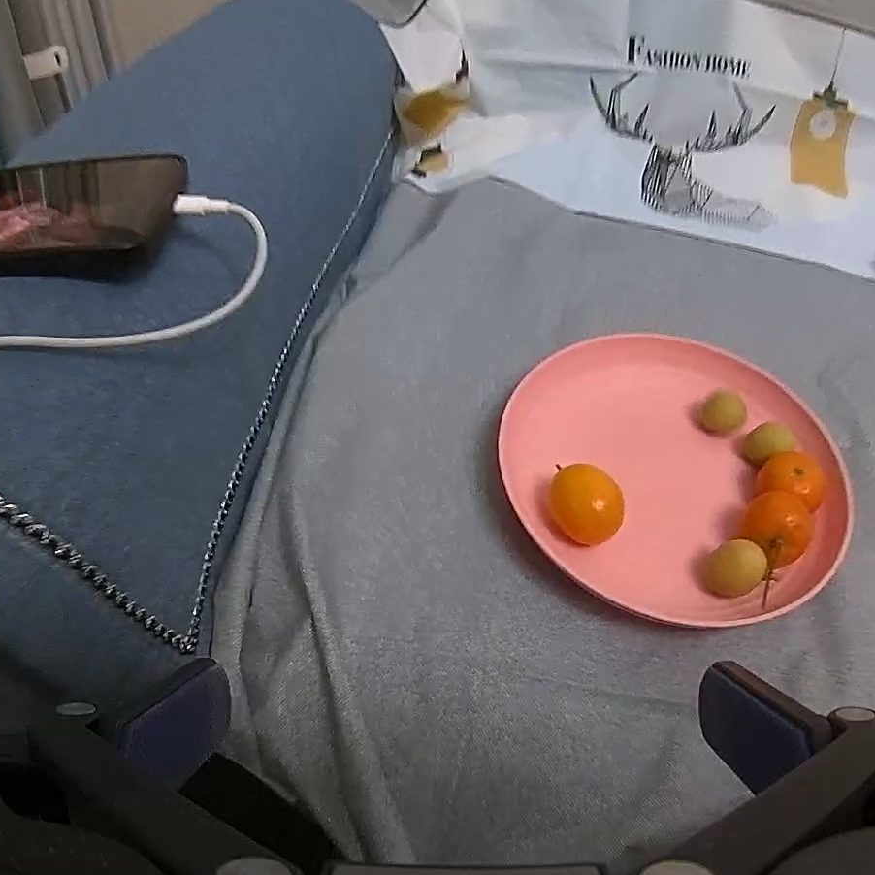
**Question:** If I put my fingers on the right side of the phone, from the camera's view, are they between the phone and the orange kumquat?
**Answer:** yes

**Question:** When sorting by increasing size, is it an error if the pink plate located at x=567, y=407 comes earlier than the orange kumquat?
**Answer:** yes

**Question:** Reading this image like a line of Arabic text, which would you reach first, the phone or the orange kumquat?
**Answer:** the orange kumquat

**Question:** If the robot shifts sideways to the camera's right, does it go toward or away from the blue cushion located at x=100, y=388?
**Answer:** away from

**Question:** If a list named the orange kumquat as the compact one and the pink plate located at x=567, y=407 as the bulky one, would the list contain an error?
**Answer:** no

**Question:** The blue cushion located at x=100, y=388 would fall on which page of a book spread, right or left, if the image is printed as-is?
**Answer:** left

